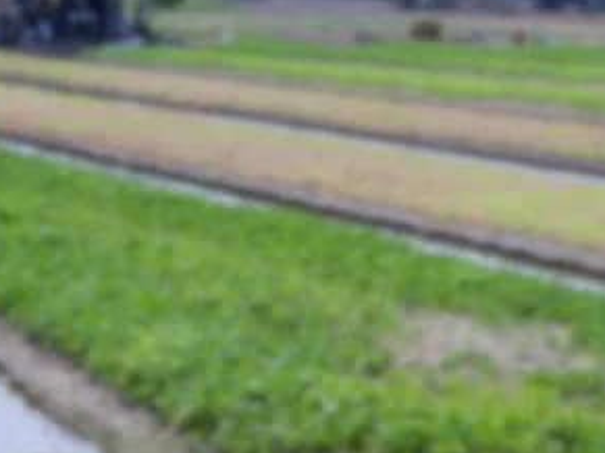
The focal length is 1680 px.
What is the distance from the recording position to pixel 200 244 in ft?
41.1

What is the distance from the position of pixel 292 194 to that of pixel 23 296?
552cm

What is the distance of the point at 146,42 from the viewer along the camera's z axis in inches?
1671

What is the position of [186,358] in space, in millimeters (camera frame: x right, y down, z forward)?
(-620, 703, 8927)

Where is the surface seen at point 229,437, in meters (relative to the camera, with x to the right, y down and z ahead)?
(-0.34, 0.99, 7.89)

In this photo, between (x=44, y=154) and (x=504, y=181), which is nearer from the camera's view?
(x=504, y=181)

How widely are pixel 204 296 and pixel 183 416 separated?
2.22 metres

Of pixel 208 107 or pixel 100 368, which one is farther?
pixel 208 107

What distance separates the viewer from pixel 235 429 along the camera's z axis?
794 centimetres

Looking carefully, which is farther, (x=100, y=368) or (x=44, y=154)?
(x=44, y=154)

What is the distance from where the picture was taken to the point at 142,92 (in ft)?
92.4

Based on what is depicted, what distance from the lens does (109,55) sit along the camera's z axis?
37.6 metres

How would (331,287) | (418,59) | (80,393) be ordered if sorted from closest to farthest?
1. (80,393)
2. (331,287)
3. (418,59)

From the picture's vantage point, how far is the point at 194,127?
22058mm

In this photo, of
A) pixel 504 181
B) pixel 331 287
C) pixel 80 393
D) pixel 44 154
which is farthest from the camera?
pixel 44 154

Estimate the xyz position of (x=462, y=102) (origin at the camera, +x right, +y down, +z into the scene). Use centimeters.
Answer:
(255, -197, 2680)

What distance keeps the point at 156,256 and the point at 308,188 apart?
4867 millimetres

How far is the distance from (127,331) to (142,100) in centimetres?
1770

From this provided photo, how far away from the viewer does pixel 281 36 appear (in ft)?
151

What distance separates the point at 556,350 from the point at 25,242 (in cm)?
457

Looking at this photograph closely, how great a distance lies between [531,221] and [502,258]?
1032 mm

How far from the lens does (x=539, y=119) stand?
24238mm

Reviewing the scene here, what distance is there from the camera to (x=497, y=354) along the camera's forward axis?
949cm
